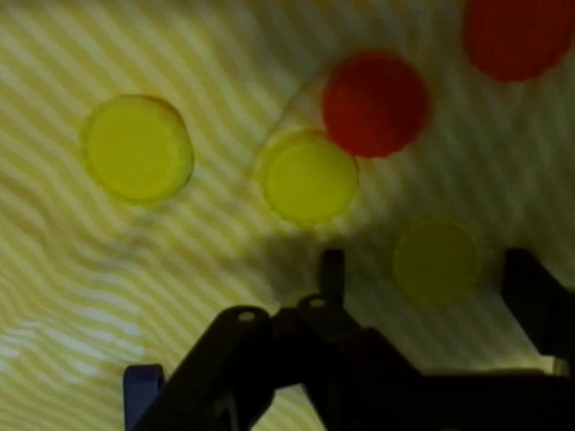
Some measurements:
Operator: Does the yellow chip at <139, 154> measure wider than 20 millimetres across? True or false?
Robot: true
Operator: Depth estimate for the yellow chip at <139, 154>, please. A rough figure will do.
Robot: about 132 millimetres
